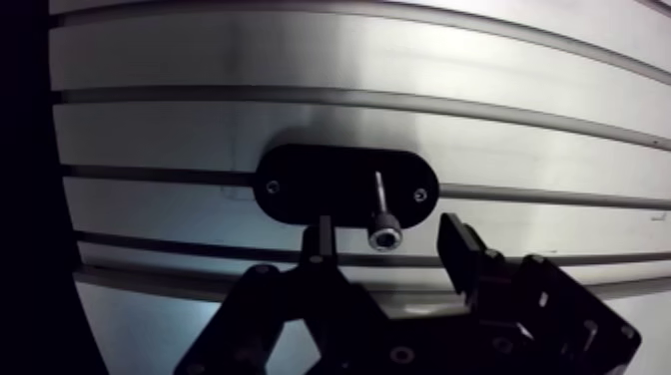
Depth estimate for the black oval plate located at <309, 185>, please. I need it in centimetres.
About 20.6 centimetres.
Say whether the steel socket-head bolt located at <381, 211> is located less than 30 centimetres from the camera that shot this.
Yes.
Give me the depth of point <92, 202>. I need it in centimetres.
About 22.6 centimetres.
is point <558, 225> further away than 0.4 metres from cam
No.
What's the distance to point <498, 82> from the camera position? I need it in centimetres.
About 19.5 centimetres.
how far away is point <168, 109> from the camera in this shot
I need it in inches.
About 8.0 inches.
